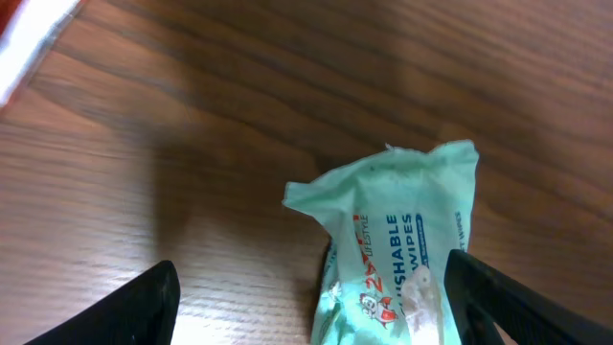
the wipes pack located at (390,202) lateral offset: Right 3cm.
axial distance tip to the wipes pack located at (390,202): 3cm.
